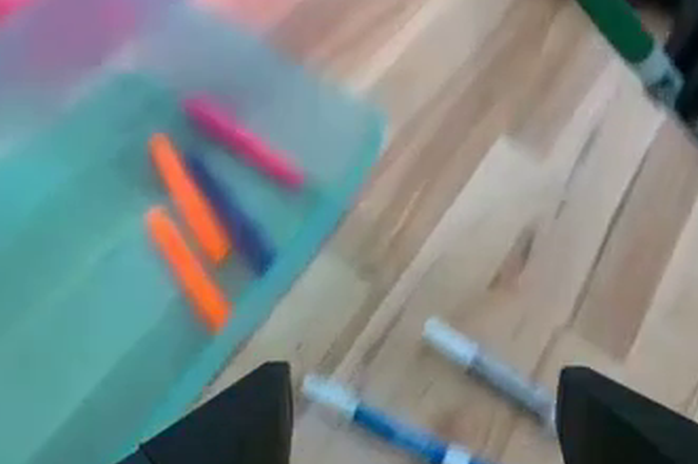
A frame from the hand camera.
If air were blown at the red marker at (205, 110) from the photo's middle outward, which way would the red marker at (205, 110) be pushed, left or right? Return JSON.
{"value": "left"}
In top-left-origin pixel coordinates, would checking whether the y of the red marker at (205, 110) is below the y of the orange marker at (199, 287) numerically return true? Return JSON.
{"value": "yes"}
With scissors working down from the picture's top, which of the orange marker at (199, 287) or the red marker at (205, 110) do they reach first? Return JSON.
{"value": "the red marker"}
